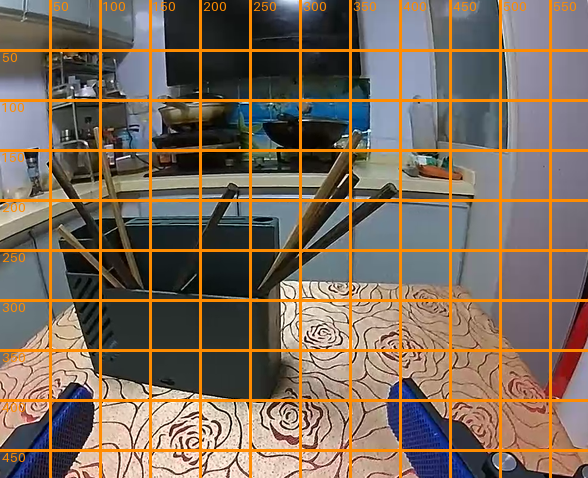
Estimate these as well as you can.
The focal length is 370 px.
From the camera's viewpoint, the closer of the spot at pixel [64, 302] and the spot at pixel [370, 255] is the spot at pixel [64, 302].
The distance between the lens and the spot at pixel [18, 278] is 72 cm.
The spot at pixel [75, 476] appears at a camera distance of 21 cm.
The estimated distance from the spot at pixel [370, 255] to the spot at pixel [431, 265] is 21 cm.
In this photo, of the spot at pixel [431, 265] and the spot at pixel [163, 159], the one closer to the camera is the spot at pixel [431, 265].
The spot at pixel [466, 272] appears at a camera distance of 110 cm.
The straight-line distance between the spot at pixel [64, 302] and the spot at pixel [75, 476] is 85 cm.
